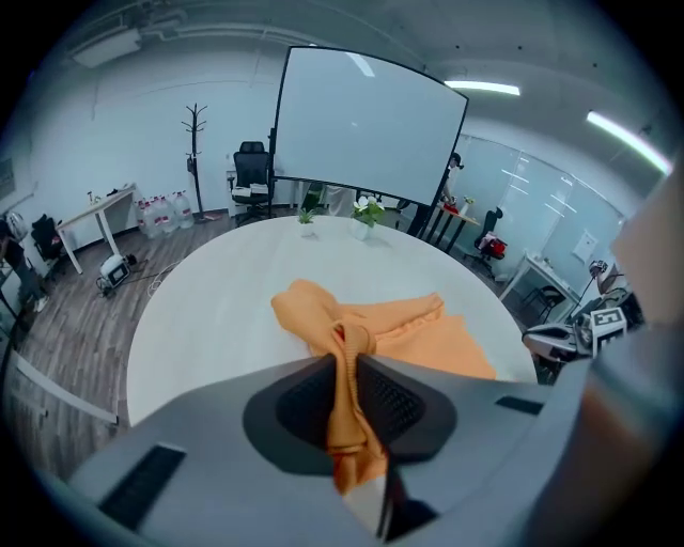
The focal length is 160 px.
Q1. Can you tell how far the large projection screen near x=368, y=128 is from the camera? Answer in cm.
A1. 77.8

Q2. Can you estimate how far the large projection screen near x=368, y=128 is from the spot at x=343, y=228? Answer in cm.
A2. 74.6

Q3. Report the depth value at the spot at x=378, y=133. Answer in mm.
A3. 794

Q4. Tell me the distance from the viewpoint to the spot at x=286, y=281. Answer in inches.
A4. 13.4

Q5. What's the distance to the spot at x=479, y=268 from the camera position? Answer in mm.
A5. 2461

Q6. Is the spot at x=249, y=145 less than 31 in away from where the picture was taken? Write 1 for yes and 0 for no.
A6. 0

